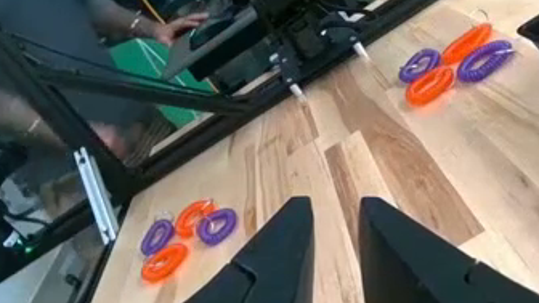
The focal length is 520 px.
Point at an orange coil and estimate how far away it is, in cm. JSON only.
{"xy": [435, 84], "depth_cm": 52.1}
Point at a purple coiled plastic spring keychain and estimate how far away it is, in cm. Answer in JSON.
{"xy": [493, 55], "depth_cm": 50.0}
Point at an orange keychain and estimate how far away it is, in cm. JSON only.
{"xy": [164, 262], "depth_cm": 55.3}
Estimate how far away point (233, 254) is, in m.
0.493
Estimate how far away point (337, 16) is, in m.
0.759
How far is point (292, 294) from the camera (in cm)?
6.6
